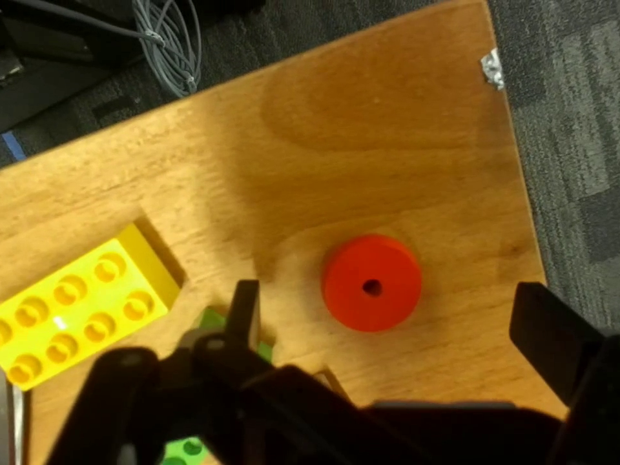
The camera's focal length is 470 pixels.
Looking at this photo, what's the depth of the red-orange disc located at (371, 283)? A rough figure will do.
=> 7 inches, roughly.
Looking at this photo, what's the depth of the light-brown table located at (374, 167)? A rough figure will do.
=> 7 inches, roughly.
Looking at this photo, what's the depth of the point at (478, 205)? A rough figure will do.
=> 7 inches, roughly.
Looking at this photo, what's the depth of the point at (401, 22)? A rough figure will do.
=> 6 inches, roughly.
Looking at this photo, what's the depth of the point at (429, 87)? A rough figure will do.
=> 6 inches, roughly.
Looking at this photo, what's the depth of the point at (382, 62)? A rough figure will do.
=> 6 inches, roughly.
